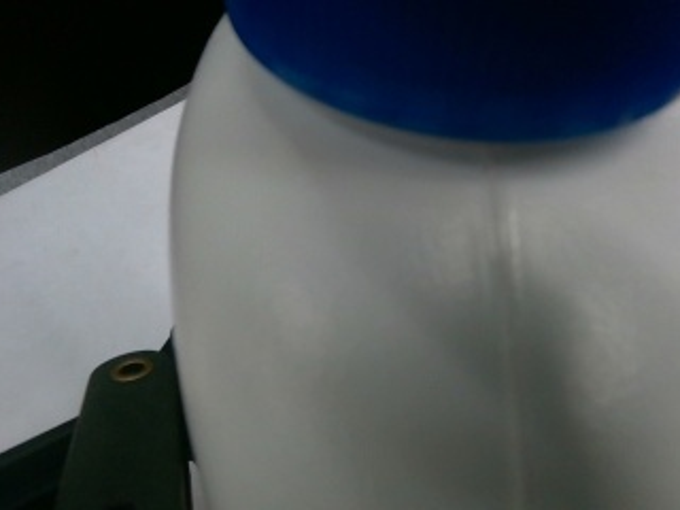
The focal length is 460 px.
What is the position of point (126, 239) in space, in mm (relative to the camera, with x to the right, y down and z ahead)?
(-146, -11, 319)

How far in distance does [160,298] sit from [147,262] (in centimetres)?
3.2

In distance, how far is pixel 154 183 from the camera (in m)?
0.352

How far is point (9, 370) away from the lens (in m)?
0.260

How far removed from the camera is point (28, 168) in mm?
1224

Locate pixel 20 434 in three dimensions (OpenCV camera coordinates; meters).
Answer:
(-0.164, 0.092, 0.238)

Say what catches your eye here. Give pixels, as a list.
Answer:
- white bottle (472, 319)

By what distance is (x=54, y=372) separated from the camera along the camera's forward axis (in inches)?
10.17

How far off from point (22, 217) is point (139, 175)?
8.4 centimetres

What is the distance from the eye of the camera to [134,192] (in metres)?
0.347

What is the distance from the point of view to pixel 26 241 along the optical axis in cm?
31.7

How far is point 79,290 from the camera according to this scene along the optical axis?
29.3 centimetres

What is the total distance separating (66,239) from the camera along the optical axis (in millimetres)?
318
